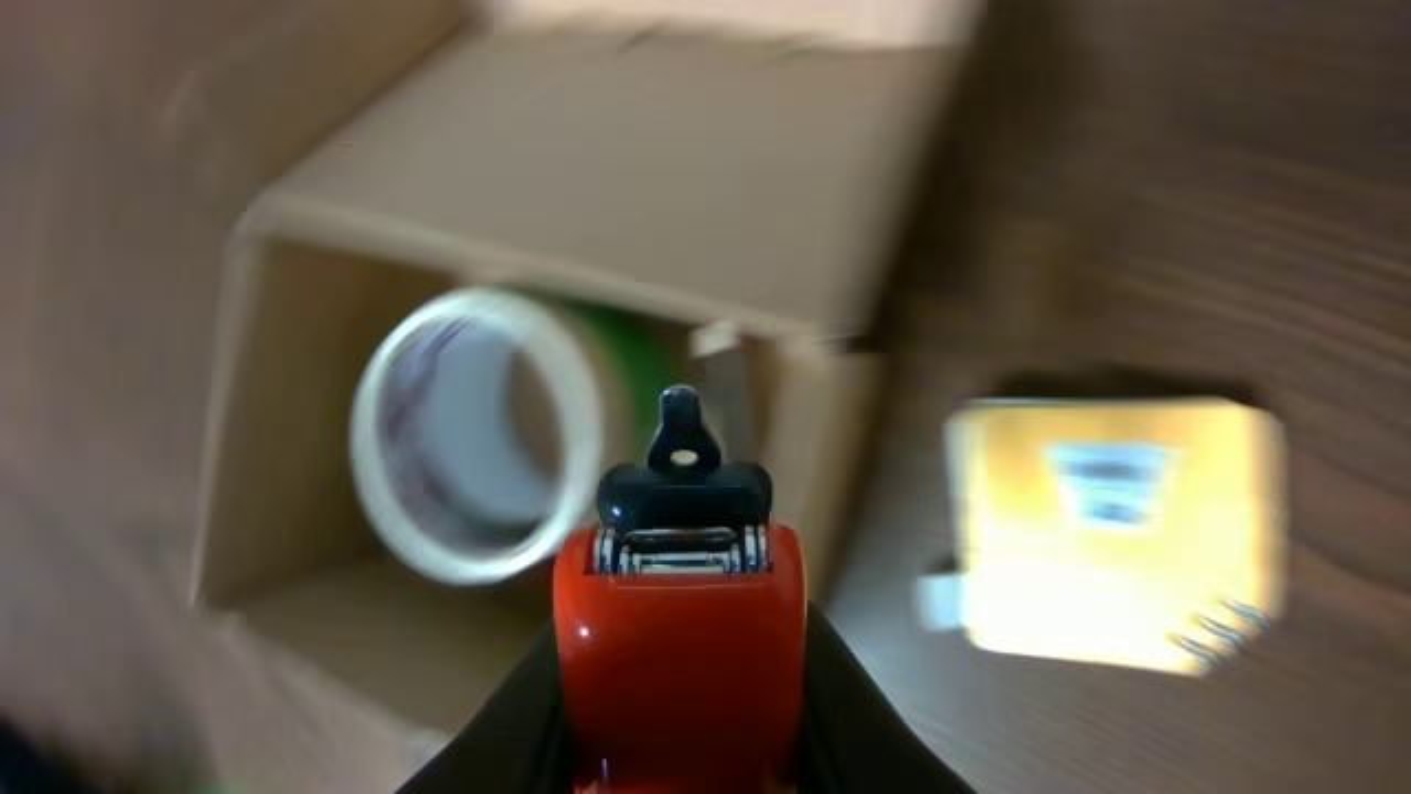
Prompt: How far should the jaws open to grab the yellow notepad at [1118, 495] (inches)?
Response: 3.7 in.

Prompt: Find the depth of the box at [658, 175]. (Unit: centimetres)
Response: 21.9 cm.

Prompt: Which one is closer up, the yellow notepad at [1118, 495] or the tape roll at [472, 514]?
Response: The yellow notepad.

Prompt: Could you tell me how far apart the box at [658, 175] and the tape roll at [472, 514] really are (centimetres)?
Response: 13.4 cm.

